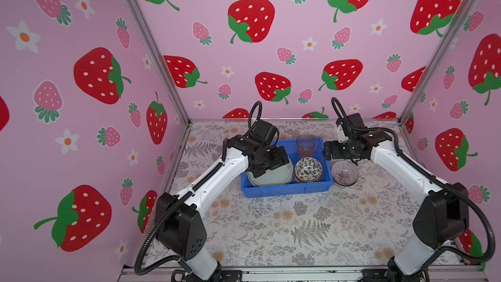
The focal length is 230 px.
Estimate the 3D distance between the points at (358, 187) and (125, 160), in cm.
91.8
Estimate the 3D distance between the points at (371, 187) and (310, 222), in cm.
31.8
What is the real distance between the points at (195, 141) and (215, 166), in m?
0.701
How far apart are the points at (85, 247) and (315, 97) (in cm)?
103.8
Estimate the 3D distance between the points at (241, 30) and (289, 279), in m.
0.939
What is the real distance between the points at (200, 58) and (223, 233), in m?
0.739
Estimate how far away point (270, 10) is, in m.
0.860
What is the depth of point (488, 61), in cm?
75.7
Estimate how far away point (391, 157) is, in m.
0.562
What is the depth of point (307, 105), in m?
1.209
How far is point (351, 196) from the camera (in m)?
0.960
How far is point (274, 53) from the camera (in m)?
0.989
